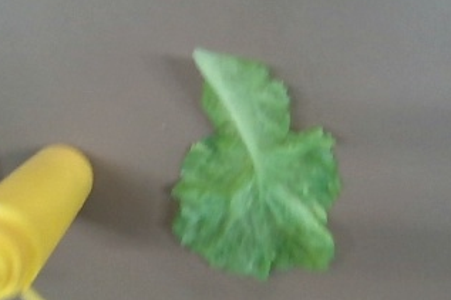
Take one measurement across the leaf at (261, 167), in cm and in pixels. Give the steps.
Real size ≈ 10.9 cm
Opposite edges: (185, 156), (339, 180)
Size in pixels = √((339 - 185)² + (180 - 156)²) = 156 px
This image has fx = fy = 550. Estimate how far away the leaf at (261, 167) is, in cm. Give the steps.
Depth = focal length · real size / size in pixels = 550 · 10.9 / 156 = 38.4 cm
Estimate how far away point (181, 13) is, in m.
0.363
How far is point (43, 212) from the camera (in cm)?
28.6
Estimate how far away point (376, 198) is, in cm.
38.6
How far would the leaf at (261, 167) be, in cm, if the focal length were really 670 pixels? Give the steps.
Depth = focal length · real size / size in pixels = 670 · 10.9 / 156 = 46.8 cm
